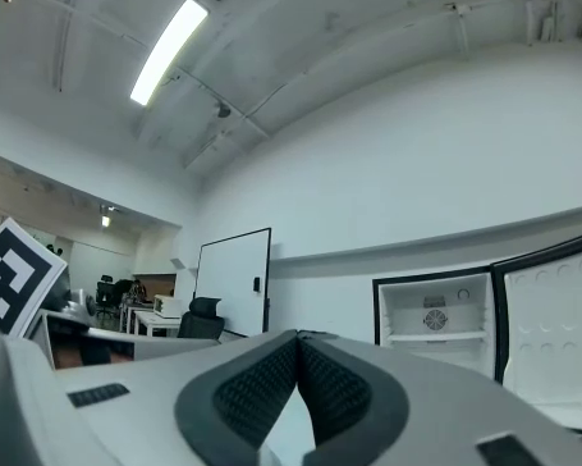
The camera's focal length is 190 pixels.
(1) Camera distance of point (122, 179), in centimetres? Answer in a sentence.
Solution: The depth is 216 cm.
(2) From the camera, how far is point (401, 135), in centimetres? Answer in a sentence.
Solution: I'd say 121 cm.
(3) What's the distance to point (426, 332) from the camera position, in centimetres? Answer in a sentence.
Solution: Its depth is about 63 cm.
